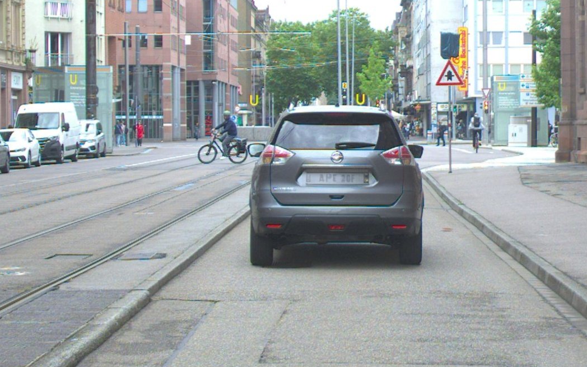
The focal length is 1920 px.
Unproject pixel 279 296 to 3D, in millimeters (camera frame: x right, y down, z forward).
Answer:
(-122, 978, 16766)

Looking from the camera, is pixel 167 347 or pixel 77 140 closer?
pixel 167 347

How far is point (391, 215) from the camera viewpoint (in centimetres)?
1907

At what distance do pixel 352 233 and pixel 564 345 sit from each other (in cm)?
604

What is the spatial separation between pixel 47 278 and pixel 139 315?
3.61 meters

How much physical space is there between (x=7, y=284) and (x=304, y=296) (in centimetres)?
265

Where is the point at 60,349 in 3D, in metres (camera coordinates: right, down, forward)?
(-1.46, 1.03, 12.07)

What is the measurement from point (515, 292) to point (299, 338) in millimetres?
4265

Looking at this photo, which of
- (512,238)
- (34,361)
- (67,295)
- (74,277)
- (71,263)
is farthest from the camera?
(512,238)

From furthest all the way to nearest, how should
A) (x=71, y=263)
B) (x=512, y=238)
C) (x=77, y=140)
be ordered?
(x=77, y=140) → (x=512, y=238) → (x=71, y=263)

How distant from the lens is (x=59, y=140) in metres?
75.8

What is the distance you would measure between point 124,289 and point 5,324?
2.80 metres

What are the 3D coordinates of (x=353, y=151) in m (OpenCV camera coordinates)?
(0.59, -0.32, 19.13)

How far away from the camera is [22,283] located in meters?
17.2

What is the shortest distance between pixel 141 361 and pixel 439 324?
3.14 m

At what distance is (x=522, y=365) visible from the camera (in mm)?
12056

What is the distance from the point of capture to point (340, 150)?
19.1 m

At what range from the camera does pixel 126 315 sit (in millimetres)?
14428

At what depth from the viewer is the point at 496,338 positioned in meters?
13.5

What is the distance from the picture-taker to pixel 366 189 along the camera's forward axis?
62.6 ft

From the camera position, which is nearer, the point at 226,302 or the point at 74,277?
the point at 226,302

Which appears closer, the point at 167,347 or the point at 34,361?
the point at 34,361

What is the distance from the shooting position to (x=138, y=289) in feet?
54.4
